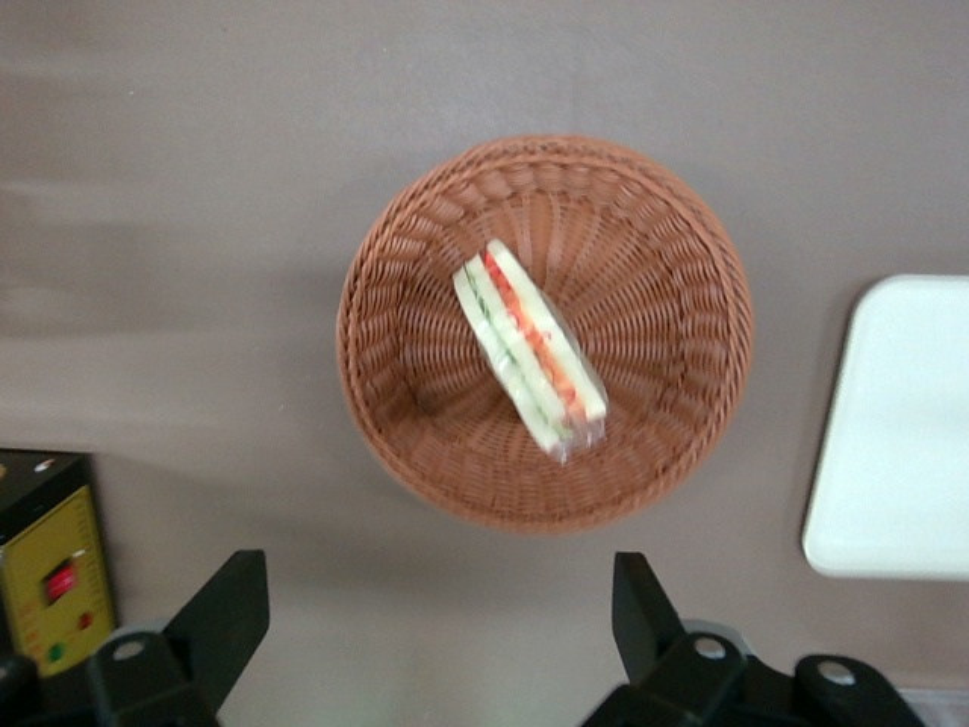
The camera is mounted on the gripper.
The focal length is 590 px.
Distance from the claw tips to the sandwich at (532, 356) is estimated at 22.3 cm.
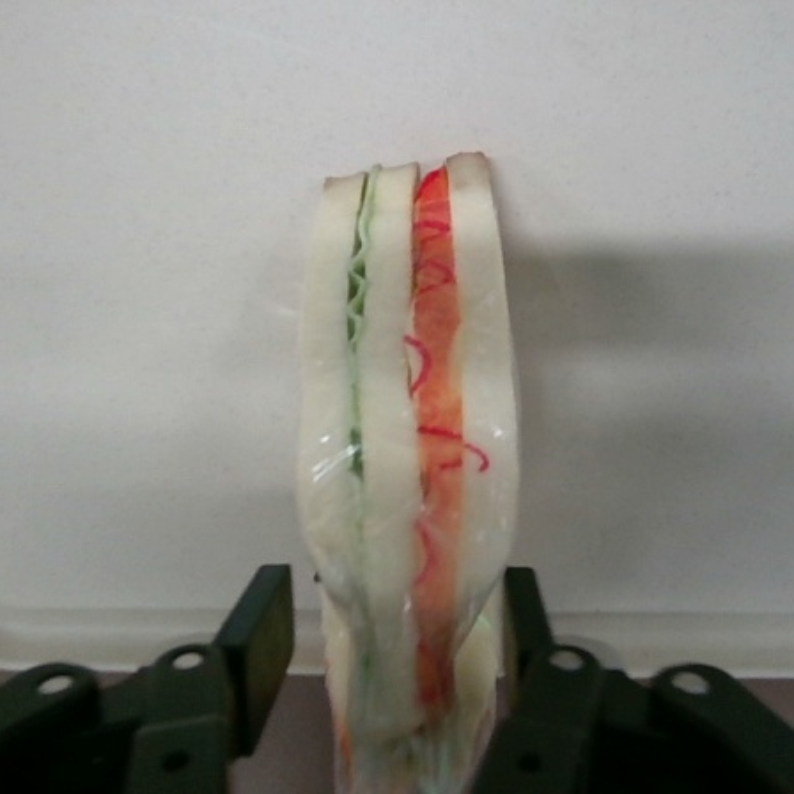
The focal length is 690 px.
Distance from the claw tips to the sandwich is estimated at 4.3 cm.
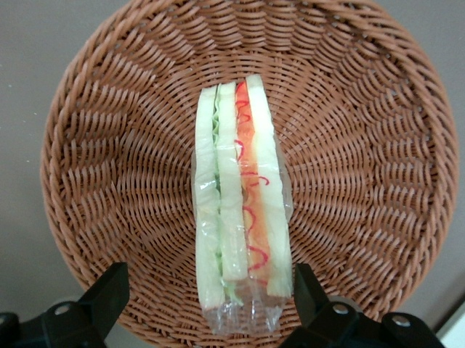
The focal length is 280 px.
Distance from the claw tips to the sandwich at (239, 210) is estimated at 4.0 cm.
